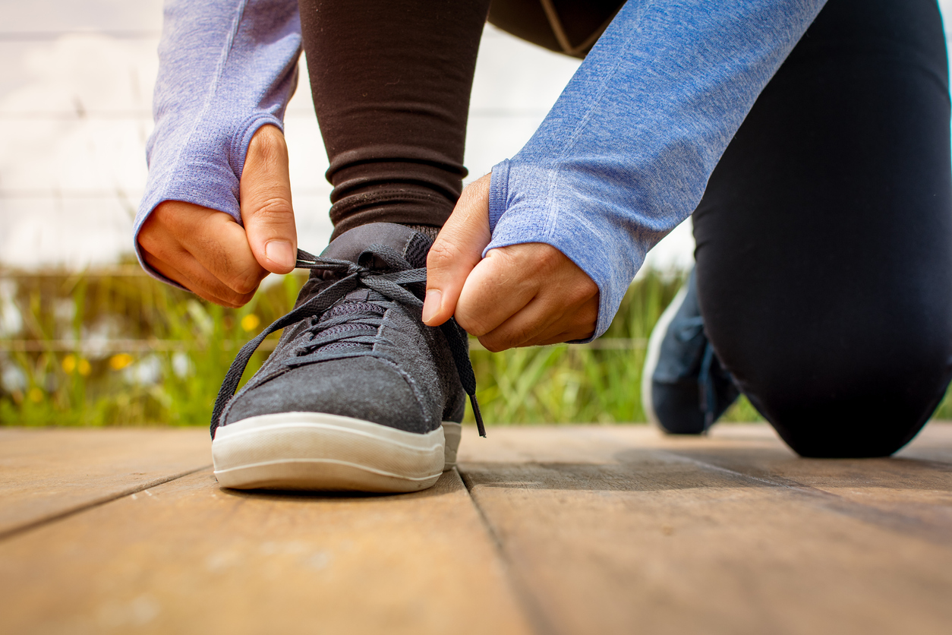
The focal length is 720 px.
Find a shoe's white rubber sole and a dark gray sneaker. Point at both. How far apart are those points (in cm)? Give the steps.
Shoe's white rubber sole: at (329, 454), depth ≈ 29.3 cm
Dark gray sneaker: at (351, 379), depth ≈ 31.8 cm
Difference in the image plane ≈ 2.9 cm
Depth difference = 31.8 - 29.3 = 2.5 cm
Distance = √(difference in the image plane² + depth difference²) = √(2.9² + 2.5²) = 3.8 cm
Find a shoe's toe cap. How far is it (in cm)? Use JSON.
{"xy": [338, 393], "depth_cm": 30.5}
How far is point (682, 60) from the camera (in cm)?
36.2
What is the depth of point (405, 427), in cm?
31.3
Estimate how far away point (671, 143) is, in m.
0.353
